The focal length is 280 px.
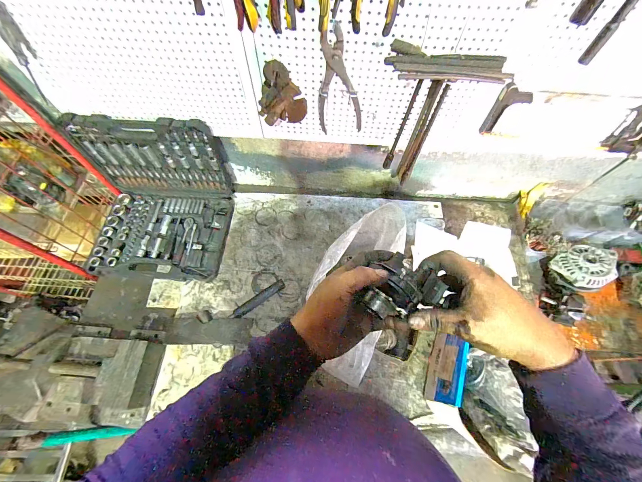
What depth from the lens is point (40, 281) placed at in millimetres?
1232

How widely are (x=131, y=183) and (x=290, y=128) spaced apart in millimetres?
564

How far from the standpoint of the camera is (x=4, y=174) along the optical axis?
2.327ft

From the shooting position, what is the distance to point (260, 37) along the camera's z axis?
53.0cm

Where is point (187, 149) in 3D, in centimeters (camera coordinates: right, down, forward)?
(-36.2, -24.9, 76.9)

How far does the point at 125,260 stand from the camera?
829 millimetres

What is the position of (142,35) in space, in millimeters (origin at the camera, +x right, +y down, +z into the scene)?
(-339, -390, 539)

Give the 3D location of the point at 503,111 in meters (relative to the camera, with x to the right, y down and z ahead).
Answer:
(0.397, -0.282, 0.616)

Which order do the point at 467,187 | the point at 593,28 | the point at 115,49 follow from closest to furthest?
the point at 593,28 → the point at 115,49 → the point at 467,187

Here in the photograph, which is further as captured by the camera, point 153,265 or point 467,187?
point 467,187

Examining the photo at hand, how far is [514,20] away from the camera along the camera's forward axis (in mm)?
478

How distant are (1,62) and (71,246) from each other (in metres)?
0.482

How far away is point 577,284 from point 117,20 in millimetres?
1274

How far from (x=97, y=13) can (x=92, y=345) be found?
0.730 m

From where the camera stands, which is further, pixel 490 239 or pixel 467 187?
pixel 467 187

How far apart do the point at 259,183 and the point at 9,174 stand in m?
0.636

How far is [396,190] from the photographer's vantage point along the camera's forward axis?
3.220 ft

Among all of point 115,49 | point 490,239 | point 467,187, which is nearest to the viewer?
point 115,49

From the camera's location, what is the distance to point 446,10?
471 mm

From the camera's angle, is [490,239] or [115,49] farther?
[490,239]

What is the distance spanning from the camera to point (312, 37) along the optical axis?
52.1 centimetres

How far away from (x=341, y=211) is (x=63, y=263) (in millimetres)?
874

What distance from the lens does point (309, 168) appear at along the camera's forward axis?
36.03 inches
